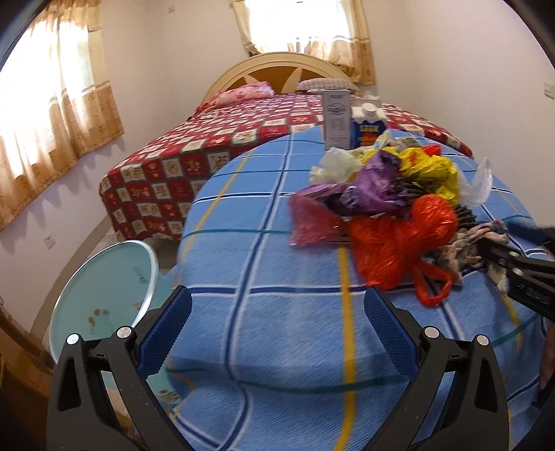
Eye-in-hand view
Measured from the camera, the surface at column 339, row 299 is 5.8 in away.
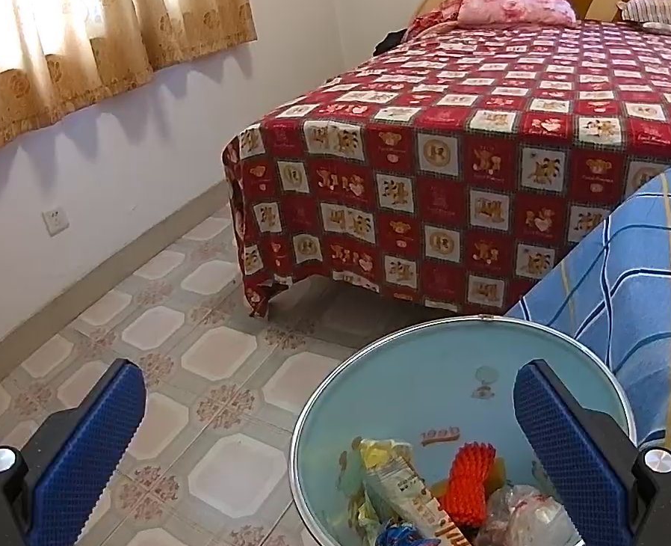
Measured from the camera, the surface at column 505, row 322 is 13.4 in away.
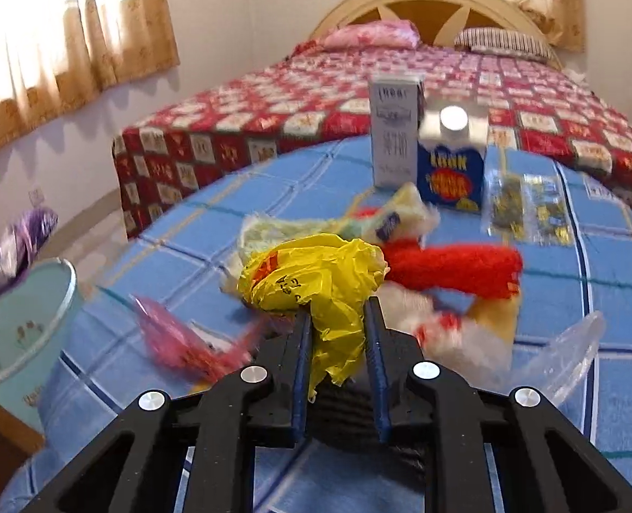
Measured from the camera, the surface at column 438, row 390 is 2.7 in away.
